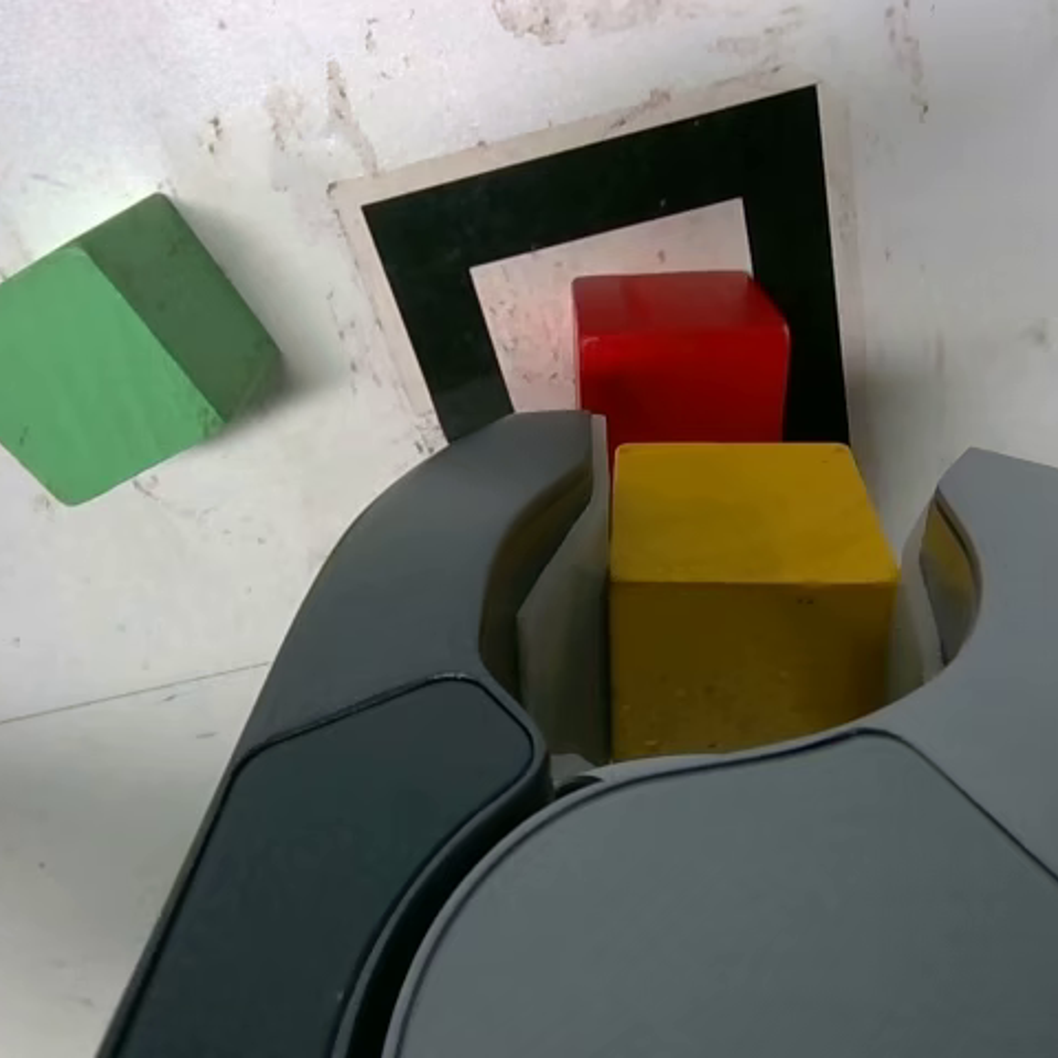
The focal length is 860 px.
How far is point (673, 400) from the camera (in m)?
0.163
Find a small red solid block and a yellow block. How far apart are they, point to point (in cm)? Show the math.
Small red solid block: at (679, 351), depth ≈ 15.9 cm
Yellow block: at (739, 629), depth ≈ 10.9 cm
Gap in the image plane ≈ 4.6 cm
Depth gap = 15.9 - 10.9 = 5.0 cm
Straight-line distance = sqrt(gap in the image plane^2 + depth gap^2) = sqrt(4.6^2 + 5.0^2) = 6.8 cm
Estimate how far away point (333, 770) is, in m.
0.069
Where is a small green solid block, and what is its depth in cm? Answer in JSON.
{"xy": [115, 351], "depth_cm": 15.5}
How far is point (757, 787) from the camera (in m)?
0.061
